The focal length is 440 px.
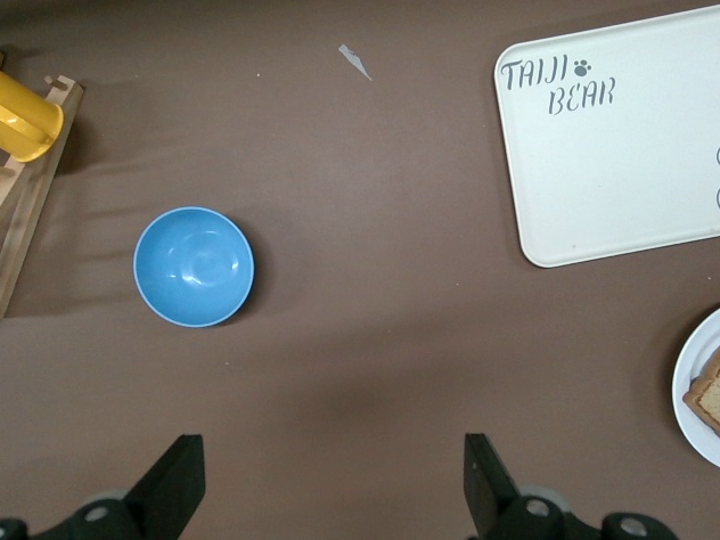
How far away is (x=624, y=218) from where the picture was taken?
1.728 feet

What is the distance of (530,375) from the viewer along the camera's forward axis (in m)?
0.540

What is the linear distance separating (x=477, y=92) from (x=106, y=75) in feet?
1.452

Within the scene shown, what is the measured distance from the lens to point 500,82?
51.9 centimetres

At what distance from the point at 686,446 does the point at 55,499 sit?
802 millimetres

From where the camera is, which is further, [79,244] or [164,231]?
[79,244]

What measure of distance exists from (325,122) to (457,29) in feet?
0.623

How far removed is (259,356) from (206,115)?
0.973 feet

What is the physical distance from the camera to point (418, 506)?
55.1 cm

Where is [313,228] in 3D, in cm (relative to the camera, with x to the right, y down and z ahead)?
(-5.6, -5.0, 53.4)

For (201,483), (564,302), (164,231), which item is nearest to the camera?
(201,483)

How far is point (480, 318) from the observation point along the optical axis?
537 mm

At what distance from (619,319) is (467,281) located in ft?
0.634

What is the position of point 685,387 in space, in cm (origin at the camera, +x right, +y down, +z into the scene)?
(38.9, 14.1, 51.9)

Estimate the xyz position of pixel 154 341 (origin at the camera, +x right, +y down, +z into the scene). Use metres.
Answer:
(-0.255, 0.088, 0.545)

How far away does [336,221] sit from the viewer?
21.00 inches

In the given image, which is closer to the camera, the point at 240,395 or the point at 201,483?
the point at 201,483

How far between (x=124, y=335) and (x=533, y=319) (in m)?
0.505

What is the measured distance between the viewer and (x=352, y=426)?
547 mm

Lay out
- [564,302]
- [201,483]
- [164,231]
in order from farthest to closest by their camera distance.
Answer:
[564,302] → [164,231] → [201,483]

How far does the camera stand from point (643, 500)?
54.6 cm

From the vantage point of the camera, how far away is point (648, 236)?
1.730ft
